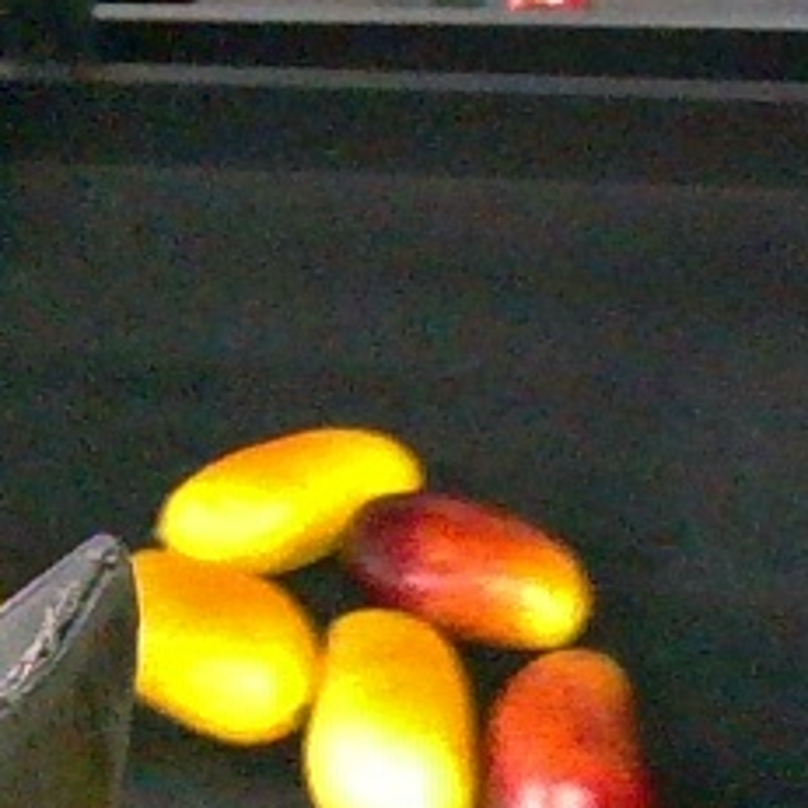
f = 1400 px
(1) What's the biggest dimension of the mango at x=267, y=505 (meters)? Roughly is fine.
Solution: 0.12 meters or so.
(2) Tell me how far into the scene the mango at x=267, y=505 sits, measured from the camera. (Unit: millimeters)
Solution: 649 millimeters from the camera.
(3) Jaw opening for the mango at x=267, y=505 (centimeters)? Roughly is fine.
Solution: About 6 centimeters, judging by the image.
